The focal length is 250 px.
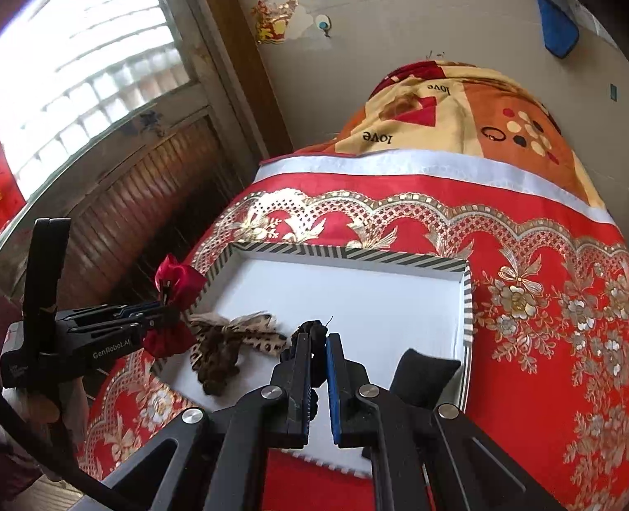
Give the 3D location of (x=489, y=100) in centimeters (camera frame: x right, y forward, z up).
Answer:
(36.9, 37.1, 34.0)

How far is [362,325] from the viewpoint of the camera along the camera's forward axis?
0.855 ft

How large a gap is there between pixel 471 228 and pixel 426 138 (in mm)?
176

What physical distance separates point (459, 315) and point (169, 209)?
58.9 cm

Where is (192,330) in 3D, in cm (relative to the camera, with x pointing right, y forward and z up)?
(-15.8, 29.4, -9.4)

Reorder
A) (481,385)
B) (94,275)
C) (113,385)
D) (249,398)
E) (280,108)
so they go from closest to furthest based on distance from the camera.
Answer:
(249,398), (481,385), (113,385), (94,275), (280,108)

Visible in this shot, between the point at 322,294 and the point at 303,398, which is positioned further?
the point at 322,294

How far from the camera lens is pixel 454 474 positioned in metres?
0.037

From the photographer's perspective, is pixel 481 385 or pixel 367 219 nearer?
pixel 481 385

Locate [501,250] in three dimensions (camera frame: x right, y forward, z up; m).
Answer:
(0.245, 0.269, 0.012)

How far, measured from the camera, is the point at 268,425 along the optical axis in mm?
64

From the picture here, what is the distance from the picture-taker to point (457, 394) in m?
0.170

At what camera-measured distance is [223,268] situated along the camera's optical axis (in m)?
0.359

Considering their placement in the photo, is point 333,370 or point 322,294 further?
point 322,294

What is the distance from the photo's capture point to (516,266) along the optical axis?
0.253 metres

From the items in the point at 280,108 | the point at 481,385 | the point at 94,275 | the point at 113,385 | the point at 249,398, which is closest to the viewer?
the point at 249,398

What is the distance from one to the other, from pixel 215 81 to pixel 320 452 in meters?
0.788

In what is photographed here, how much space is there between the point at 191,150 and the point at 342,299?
1.697 ft

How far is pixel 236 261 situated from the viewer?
37.8 centimetres

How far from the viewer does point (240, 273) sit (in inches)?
14.49

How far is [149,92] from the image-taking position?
1.290 ft

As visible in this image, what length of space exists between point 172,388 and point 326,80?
0.773 metres

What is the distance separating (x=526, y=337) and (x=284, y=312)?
11.31 inches
